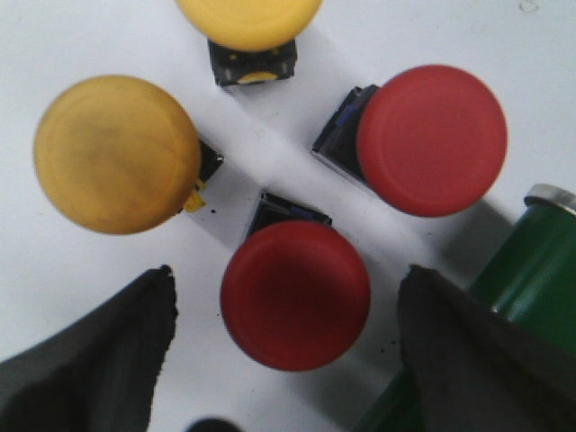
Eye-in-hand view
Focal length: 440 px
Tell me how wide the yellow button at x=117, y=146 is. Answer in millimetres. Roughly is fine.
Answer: 37
